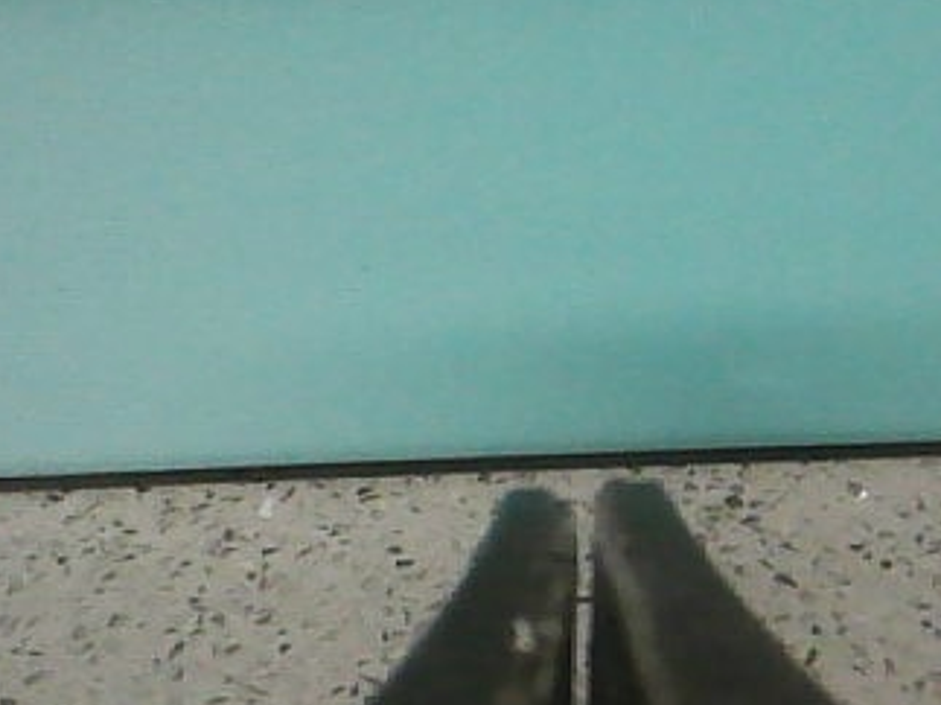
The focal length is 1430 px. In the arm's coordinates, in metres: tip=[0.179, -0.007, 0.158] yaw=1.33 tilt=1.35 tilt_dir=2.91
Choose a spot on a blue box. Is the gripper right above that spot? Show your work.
Blue box: pixel (487, 106)
Spot straight below the gripper: below the picture
Offset right in the picture ≈ -0.010 m
Offset up in the picture ≈ 0.081 m
Picture right, in the arm's axes = (cos(yaw), sin(yaw)) = (cos(1.33), sin(1.33)) = (0.238, 0.971)
Picture up, in the arm's axes = (-sin(yaw), cos(yaw)) = (-0.971, 0.238)
Move = offset right × picture right + offset up × picture up = -0.010 × (0.238, 0.971) + 0.081 × (-0.971, 0.238) = (-0.081, 0.010) m
Goal = tip + move = (0.179, -0.007) + (-0.081, 0.010) = (0.098, 0.003) m
Distance to move = √((-0.081)² + 0.010²) = 0.082 m
Lined up (within 0.02 m)? 0.082 ≥ 0.02, so no
